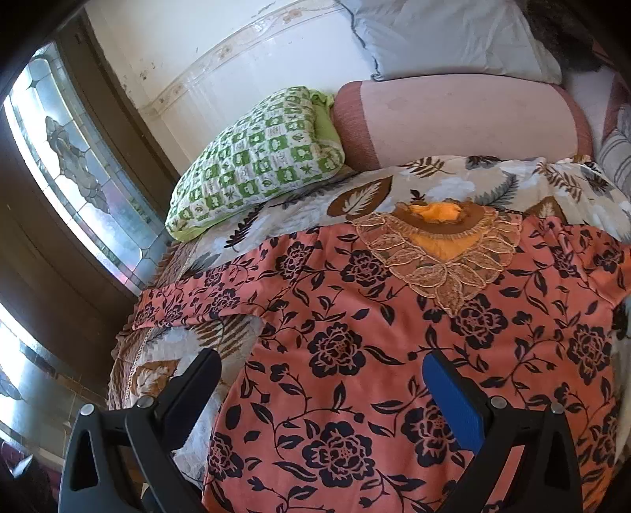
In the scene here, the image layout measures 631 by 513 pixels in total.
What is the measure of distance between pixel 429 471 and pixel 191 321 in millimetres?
423

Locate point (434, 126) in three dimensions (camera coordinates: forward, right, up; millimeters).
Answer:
(457, 280, 370)

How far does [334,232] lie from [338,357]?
212mm

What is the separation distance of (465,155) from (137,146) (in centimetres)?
127.9

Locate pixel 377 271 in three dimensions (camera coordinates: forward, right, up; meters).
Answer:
(0.337, 0.081, 0.009)

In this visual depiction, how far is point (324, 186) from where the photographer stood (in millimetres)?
542

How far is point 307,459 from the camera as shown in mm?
197

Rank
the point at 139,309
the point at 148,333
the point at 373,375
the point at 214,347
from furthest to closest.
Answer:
the point at 139,309
the point at 148,333
the point at 214,347
the point at 373,375

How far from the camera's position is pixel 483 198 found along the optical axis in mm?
355

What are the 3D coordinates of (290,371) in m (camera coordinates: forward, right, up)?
(0.266, -0.034, -0.110)

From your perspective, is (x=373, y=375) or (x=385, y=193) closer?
(x=373, y=375)

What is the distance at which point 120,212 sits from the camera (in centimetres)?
74.3

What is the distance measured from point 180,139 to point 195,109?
20.3 centimetres

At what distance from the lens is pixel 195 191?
53.6 centimetres

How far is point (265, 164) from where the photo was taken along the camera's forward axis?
0.498 metres

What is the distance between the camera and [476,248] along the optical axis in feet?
0.968

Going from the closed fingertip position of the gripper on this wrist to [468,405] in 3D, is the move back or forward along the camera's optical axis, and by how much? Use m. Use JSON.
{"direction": "back", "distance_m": 0.065}

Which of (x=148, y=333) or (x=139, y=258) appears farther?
(x=139, y=258)

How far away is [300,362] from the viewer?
0.902 feet

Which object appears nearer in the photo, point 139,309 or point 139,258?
point 139,309

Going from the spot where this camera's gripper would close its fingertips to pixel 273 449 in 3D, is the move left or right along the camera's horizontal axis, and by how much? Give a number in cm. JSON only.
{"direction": "left", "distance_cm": 5.2}

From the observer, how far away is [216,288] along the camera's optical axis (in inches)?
17.19

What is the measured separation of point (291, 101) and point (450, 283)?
600 millimetres

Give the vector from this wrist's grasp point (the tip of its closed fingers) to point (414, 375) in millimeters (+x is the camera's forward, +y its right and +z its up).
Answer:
(93, 97, -64)

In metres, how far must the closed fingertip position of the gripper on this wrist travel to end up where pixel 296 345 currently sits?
0.179

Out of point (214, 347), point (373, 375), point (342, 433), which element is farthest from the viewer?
point (214, 347)

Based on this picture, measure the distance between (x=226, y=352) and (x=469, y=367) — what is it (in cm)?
31.0
